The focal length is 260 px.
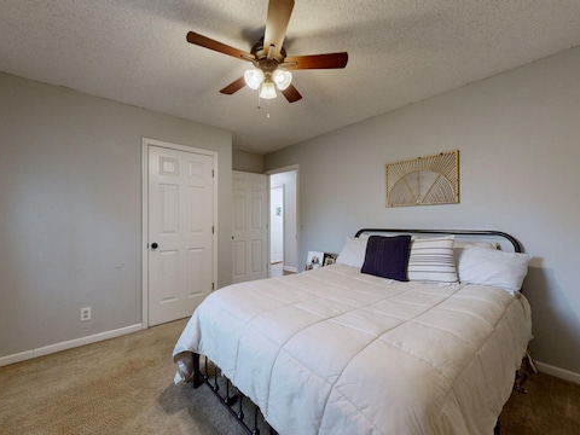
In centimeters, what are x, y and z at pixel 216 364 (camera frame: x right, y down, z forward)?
(-43, 85, 147)

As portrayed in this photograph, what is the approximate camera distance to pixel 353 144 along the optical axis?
3.39 m

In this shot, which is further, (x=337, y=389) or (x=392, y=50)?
(x=392, y=50)

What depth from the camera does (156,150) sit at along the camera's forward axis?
114 inches

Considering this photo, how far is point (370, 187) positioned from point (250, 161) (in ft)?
7.69

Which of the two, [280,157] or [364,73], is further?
[280,157]

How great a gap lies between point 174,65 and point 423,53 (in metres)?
1.96

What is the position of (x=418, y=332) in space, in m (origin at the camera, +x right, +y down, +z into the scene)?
(0.55, 0.50, 1.14)

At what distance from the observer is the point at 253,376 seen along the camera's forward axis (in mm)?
1200

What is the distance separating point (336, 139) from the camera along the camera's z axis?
361 centimetres

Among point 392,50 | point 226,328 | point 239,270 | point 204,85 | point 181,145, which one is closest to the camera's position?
point 226,328

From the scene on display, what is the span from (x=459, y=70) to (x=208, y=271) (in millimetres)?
3358

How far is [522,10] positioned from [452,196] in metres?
1.42

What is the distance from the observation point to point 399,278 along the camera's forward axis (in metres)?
2.17

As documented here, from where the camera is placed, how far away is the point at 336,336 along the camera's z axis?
111 centimetres

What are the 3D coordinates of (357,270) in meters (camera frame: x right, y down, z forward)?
(0.65, 0.52, 2.55)

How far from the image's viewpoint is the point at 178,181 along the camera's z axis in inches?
121

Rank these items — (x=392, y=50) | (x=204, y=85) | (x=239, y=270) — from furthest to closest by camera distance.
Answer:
(x=239, y=270) → (x=204, y=85) → (x=392, y=50)

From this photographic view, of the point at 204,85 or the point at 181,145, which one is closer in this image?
the point at 204,85

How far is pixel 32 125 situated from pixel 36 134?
87mm

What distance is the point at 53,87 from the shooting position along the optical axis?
2.30m

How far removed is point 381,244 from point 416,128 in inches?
53.4

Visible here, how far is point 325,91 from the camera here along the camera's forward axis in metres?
2.53
